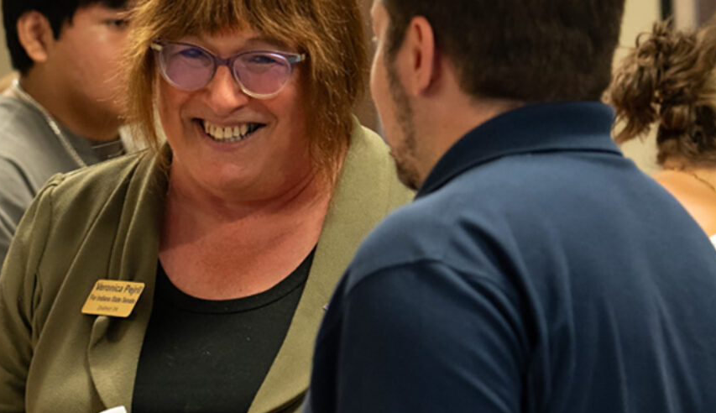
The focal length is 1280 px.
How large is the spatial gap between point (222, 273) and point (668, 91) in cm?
87

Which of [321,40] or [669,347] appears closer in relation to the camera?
[669,347]

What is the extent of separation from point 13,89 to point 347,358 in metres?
1.50

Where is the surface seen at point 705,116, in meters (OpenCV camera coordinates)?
(0.55, -0.15, 2.08)

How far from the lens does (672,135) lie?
6.96ft

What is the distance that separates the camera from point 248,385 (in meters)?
1.56

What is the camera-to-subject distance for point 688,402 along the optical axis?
3.41 ft

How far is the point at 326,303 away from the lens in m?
1.60

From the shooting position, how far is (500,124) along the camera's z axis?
100 cm

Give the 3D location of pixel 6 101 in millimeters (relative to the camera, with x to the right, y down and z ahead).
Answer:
(-625, -185, 2230)

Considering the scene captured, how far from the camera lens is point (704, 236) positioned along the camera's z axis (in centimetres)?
112

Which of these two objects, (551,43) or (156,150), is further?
(156,150)

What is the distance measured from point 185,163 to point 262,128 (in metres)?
0.12

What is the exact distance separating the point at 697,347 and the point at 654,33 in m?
1.19

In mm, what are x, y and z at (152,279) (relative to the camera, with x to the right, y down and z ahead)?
(-266, 94, 1643)

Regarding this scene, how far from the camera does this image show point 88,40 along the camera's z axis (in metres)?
2.20

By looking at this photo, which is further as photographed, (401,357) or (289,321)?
(289,321)

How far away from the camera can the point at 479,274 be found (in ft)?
3.02

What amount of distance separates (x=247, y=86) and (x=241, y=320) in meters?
0.30

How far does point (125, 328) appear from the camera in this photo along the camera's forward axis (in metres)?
1.62

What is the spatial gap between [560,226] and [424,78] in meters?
0.16
